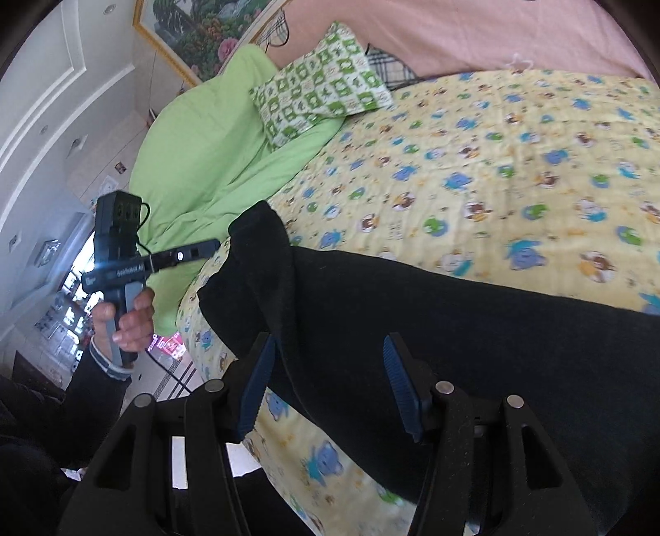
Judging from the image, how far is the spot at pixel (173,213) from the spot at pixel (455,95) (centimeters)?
75.6cm
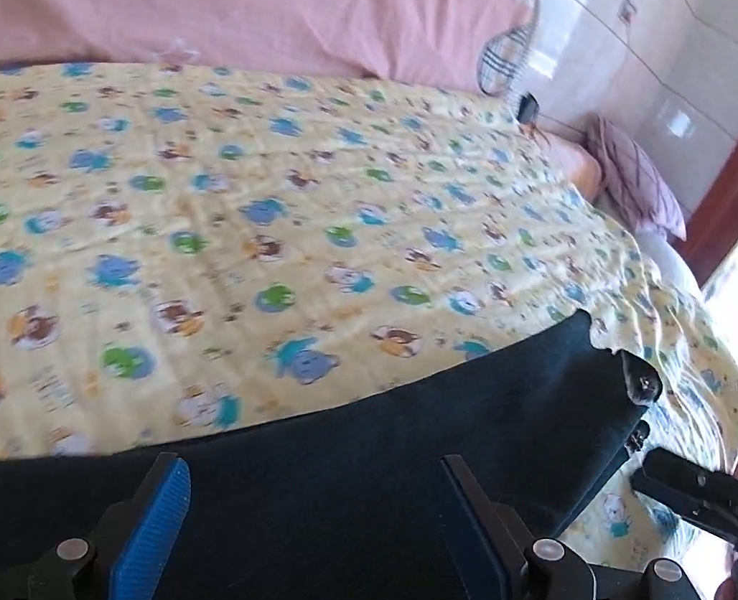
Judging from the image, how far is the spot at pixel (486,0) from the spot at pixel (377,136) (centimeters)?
46.5cm
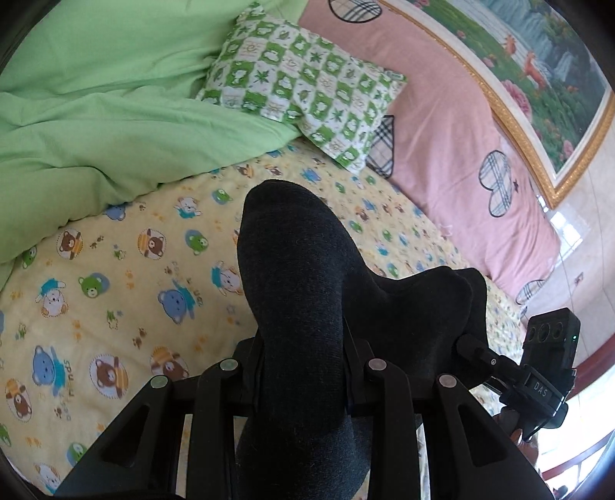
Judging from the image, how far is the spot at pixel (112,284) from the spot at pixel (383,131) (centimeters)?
56.5cm
